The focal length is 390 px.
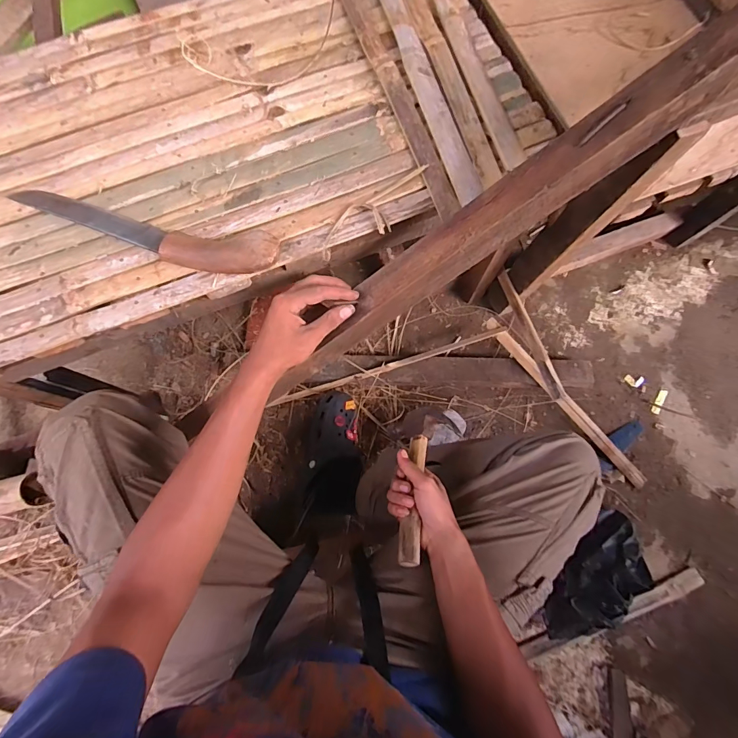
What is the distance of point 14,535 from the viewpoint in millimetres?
769

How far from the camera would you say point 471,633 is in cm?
43.2

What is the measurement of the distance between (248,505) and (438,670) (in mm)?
510

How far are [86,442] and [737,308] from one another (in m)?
1.260

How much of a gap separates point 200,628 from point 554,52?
0.945 metres

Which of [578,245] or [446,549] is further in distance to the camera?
[578,245]

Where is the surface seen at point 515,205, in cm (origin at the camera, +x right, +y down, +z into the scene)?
(14.9, -16.6, 39.5)

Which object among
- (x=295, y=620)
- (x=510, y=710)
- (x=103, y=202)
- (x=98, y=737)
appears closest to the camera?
(x=98, y=737)

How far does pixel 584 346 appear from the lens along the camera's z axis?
0.883 metres

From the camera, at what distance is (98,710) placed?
0.253m

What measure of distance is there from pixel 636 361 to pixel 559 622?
0.558 meters

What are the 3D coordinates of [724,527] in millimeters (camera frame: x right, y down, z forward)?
(710, 317, 778)

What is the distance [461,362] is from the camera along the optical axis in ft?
2.767

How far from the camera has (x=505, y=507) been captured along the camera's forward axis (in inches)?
21.04

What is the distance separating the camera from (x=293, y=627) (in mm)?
432

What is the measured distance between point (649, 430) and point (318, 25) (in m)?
0.951

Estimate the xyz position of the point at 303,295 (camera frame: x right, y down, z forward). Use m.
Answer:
(-0.075, -0.083, 0.440)

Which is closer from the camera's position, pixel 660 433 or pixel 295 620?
pixel 295 620

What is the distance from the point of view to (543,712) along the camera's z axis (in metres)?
0.382

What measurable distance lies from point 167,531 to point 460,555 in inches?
12.93

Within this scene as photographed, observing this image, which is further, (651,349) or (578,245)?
(651,349)

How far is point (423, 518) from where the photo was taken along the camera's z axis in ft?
1.657

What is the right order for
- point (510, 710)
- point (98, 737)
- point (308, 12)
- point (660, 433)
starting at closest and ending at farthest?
1. point (98, 737)
2. point (510, 710)
3. point (308, 12)
4. point (660, 433)
